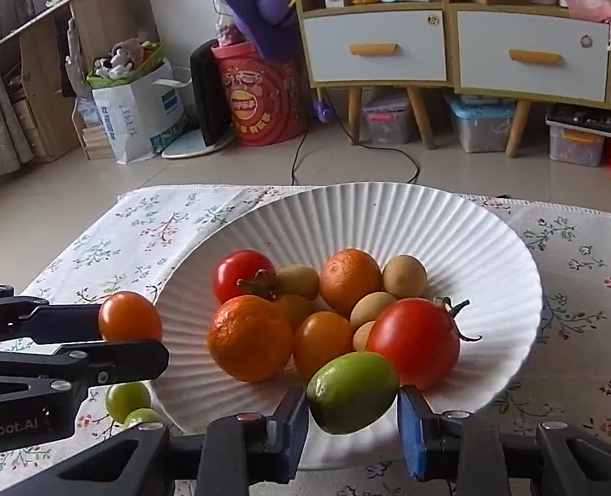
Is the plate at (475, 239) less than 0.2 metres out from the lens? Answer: no
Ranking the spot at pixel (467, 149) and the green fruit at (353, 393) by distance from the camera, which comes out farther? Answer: spot at pixel (467, 149)
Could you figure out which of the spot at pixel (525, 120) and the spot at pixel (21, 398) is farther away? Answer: spot at pixel (525, 120)
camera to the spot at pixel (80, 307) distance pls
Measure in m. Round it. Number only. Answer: 0.20
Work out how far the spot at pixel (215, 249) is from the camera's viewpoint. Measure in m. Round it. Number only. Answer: 0.29
